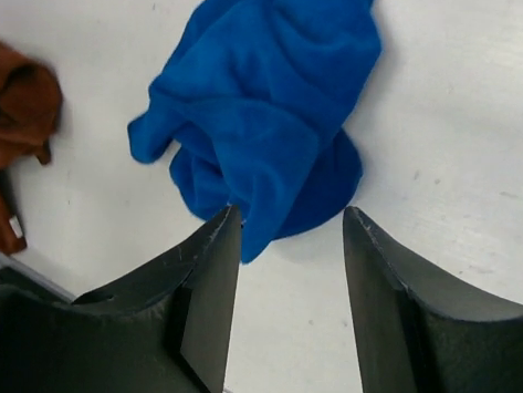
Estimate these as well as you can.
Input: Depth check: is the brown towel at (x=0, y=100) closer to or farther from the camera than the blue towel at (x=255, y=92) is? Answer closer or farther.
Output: farther
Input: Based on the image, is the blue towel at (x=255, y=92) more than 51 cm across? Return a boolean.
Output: False
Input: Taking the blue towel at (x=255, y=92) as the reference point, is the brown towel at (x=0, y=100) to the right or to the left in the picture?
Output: left
